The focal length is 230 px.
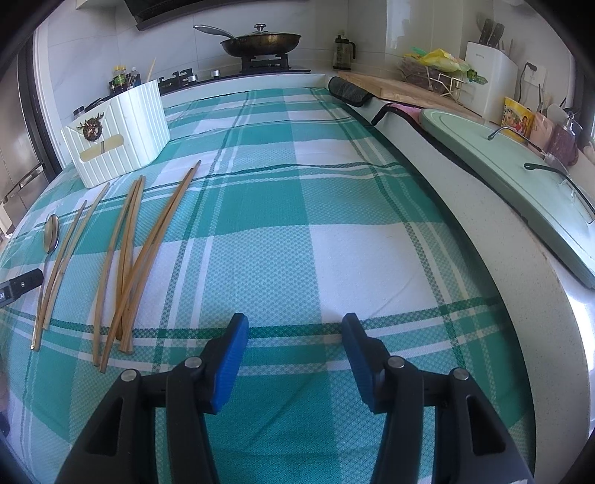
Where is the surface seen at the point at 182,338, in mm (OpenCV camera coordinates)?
(-66, 48, 117)

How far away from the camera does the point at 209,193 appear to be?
207 millimetres

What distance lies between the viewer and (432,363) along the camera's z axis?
0.100 metres

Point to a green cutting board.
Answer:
(521,171)

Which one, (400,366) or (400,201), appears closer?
(400,366)

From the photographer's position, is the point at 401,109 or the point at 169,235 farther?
the point at 401,109

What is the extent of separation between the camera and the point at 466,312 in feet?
0.376

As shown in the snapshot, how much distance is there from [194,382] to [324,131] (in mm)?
334

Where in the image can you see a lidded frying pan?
(260, 40)

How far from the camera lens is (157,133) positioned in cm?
27.5

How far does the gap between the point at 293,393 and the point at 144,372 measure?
8.8 centimetres

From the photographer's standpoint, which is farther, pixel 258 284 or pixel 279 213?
pixel 279 213

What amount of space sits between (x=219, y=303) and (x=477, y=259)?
0.637 ft

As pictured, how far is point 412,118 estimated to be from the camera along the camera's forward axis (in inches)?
7.19

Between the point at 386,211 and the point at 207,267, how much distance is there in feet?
0.487

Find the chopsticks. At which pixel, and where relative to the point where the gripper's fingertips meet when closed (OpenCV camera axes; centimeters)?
[130, 253], offset (-13.8, -4.0, 2.7)

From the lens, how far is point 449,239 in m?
0.155

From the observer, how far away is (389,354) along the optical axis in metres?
0.075

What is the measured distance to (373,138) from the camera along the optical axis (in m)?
0.272

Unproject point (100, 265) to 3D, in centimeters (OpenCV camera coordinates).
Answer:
(-17.5, 0.7, 15.3)
